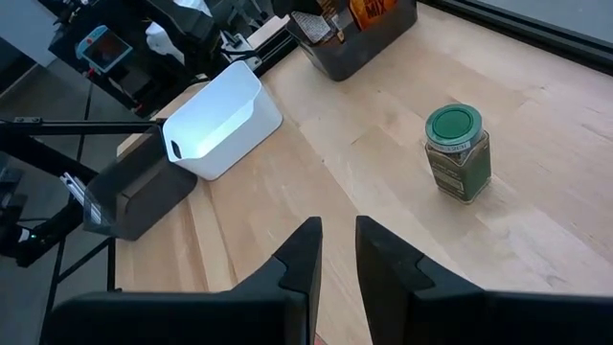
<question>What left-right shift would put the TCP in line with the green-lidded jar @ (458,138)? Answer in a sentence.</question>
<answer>Measured sideways from the fingers, the position of the green-lidded jar @ (458,138) is 11.2 cm to the right.</answer>
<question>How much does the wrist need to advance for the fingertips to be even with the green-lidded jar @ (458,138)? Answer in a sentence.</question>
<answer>The forward distance from the fingertips along the tool axis to the green-lidded jar @ (458,138) is 15.2 cm.</answer>
